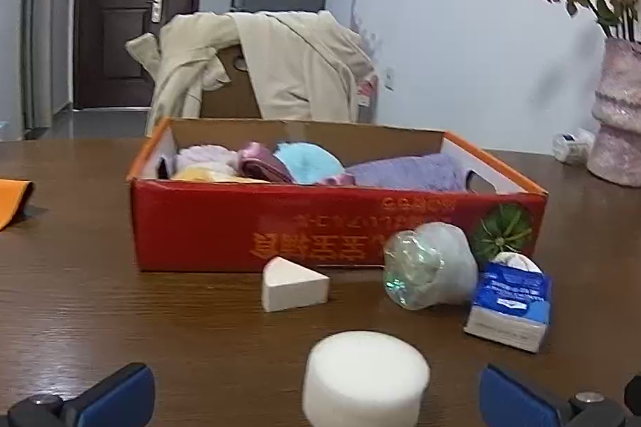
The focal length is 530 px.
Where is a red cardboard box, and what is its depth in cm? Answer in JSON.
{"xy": [186, 225], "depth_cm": 36.2}
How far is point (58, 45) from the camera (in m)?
3.907
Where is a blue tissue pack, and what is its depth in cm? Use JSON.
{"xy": [509, 314], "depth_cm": 31.8}
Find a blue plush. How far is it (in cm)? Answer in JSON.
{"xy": [311, 165], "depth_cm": 52.3}
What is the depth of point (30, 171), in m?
0.567
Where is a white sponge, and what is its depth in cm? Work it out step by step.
Position in the image: (291, 285)
Endpoints: (263, 284), (329, 284)
Size in pixels = 329 - 263 = 66 px
Actual size: about 4.6 cm
Distance from the camera = focal length * actual size / size in pixels = 530 * 4.6 / 66 = 36.9 cm
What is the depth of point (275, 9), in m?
2.981
